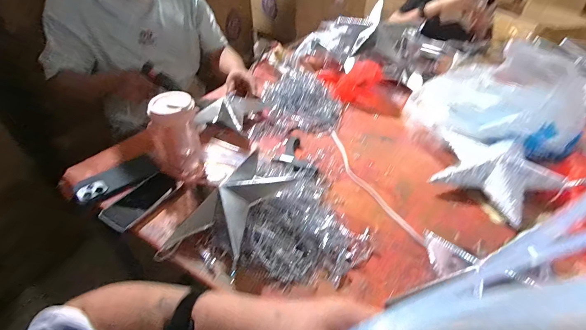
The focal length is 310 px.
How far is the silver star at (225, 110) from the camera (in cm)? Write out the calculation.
Opposite edges: (193, 120), (265, 106)
Real span across the line of sight: about 19.5 cm
Span in pixels = sqrt((265 - 193)^2 + (120 - 106)^2) = 73 px
Distance = focal length * real span / span in pixels = 310 * 19.5 / 73 = 82.8 cm
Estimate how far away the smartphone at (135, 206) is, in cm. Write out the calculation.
Opposite edges: (107, 225), (174, 179)
Real span across the line of sight: about 16.6 cm
Span in pixels = sqrt((174 - 107)^2 + (225 - 179)^2) = 81 px
Distance = focal length * real span / span in pixels = 310 * 16.6 / 81 = 63.5 cm
